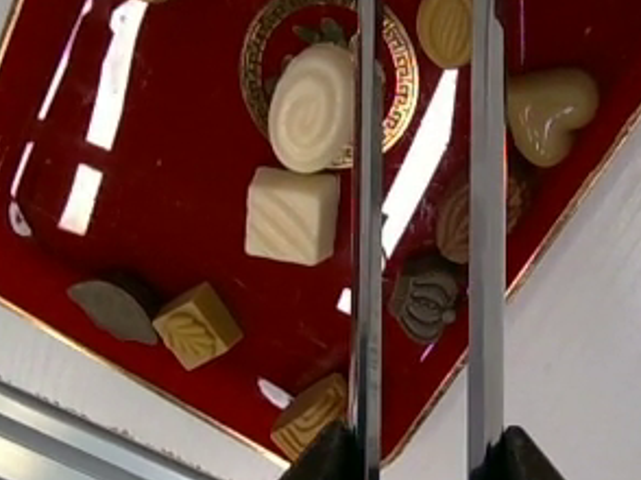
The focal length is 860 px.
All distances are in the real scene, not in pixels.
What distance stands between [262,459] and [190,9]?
0.16m

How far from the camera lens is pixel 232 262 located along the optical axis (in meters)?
0.29

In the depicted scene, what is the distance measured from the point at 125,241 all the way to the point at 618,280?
165mm

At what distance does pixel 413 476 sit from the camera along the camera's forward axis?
1.013 ft

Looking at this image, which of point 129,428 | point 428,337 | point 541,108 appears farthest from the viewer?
point 129,428

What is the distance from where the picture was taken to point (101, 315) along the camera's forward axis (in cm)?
29.9

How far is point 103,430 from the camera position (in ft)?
1.09

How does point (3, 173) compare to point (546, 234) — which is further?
point (3, 173)

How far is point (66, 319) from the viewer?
0.30m

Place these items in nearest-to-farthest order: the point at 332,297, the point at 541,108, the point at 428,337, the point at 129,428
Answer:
the point at 541,108 → the point at 428,337 → the point at 332,297 → the point at 129,428

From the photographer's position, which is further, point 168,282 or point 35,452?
point 35,452

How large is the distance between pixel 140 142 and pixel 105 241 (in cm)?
3.8

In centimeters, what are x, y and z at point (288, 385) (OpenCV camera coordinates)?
(-1.1, 5.1, 30.3)

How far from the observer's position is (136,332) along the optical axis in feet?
0.98

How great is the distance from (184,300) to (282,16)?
96 millimetres

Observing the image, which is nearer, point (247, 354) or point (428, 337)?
point (428, 337)

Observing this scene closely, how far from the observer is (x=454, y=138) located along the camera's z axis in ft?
0.86

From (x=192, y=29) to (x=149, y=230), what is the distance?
68 mm

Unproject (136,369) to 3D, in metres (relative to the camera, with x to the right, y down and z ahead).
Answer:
(-0.062, 0.044, 0.297)

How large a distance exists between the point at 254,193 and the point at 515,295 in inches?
3.54

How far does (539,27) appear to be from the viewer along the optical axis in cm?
24.8

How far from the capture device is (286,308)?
11.61 inches

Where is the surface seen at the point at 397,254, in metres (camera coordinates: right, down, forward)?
(0.025, 0.005, 0.277)
